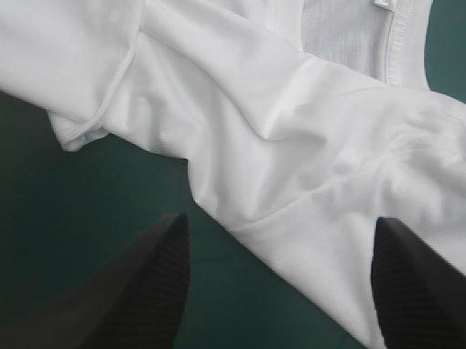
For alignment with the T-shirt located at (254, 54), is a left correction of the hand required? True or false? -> True.
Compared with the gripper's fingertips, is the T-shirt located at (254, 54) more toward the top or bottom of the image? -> Top.
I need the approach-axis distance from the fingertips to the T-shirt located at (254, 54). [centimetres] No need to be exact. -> Approx. 19 cm.
